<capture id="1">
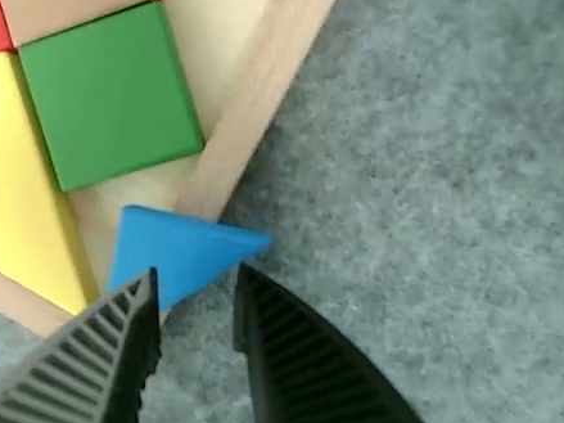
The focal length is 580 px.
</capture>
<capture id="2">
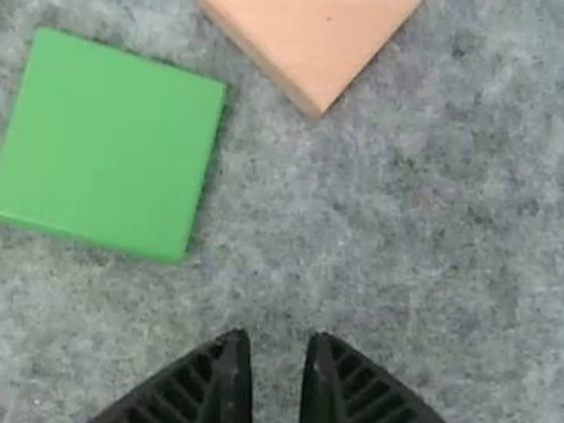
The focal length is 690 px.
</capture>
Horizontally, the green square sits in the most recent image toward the left.
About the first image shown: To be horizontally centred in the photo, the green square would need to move right.
